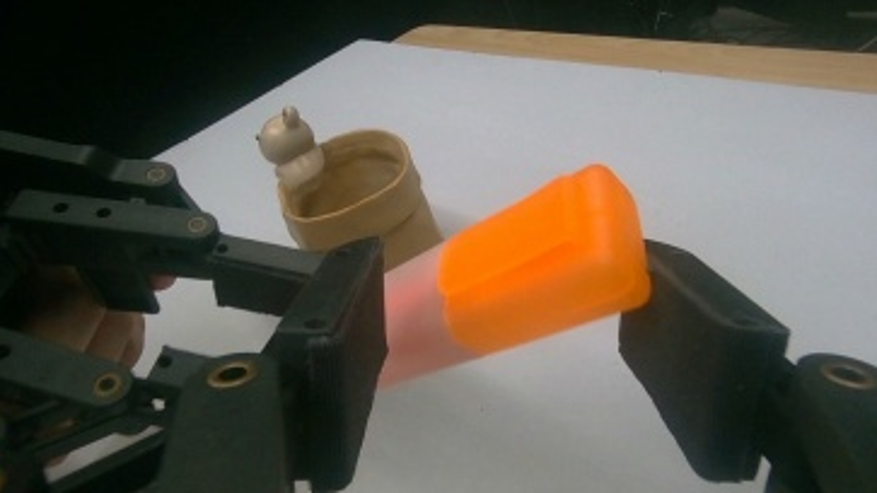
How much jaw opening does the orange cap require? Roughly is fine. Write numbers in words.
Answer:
two centimetres
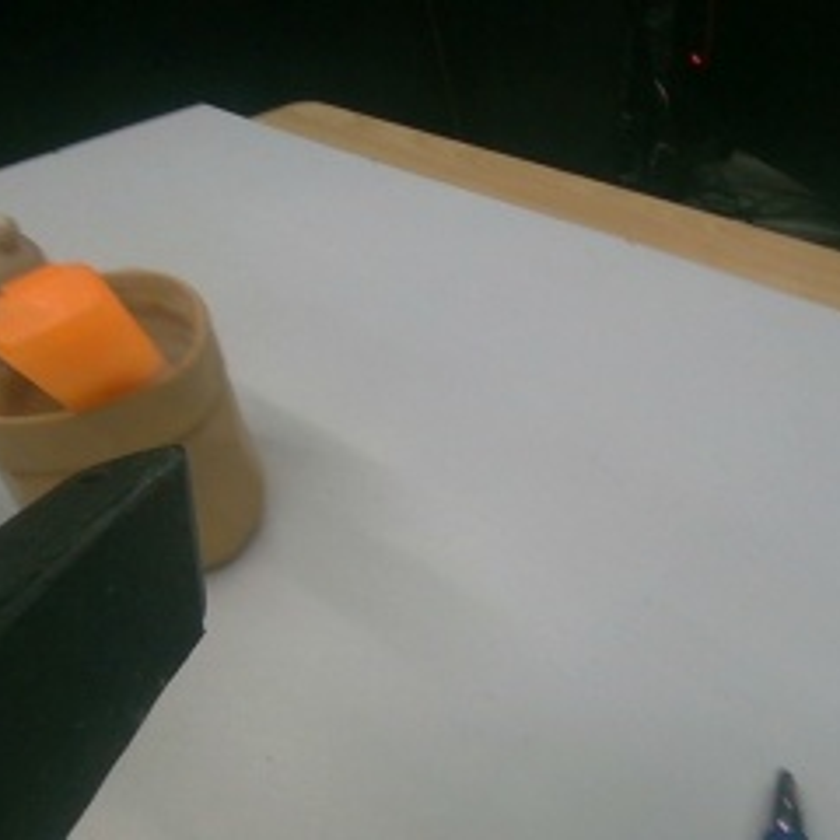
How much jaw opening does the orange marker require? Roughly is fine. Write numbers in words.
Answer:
three centimetres
